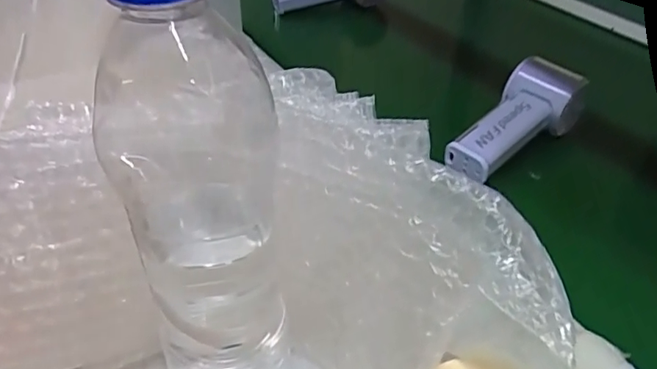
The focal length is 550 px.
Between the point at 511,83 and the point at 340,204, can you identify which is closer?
the point at 340,204

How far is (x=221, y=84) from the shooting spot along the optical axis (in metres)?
0.244

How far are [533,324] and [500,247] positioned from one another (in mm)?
36

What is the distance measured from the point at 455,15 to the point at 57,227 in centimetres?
80.0

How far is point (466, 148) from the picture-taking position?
1.454 ft

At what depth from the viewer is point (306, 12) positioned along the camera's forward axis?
741 millimetres

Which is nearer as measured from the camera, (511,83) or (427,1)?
(511,83)

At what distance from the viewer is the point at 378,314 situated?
0.248m

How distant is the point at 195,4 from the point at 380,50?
748 millimetres

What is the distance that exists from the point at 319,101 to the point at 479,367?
6.67 inches

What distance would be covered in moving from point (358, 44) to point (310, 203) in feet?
2.169

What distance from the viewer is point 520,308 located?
24.3 centimetres

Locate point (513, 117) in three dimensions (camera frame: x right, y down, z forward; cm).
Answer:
(15.7, -5.7, 46.8)

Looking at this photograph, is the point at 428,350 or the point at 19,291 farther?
the point at 19,291

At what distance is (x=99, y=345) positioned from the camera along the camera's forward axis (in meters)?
0.288

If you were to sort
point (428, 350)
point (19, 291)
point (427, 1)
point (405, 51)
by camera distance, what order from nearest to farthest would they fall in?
1. point (428, 350)
2. point (19, 291)
3. point (427, 1)
4. point (405, 51)

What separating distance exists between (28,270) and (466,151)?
31.8 cm

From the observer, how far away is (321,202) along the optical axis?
0.249m

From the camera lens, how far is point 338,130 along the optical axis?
0.258 m

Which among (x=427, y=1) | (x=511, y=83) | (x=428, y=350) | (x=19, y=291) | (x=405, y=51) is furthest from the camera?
(x=405, y=51)

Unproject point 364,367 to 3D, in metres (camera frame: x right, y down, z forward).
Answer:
(0.018, 0.090, 0.271)

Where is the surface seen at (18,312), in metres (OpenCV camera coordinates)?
(-0.151, 0.062, 0.268)

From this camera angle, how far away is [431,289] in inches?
8.75
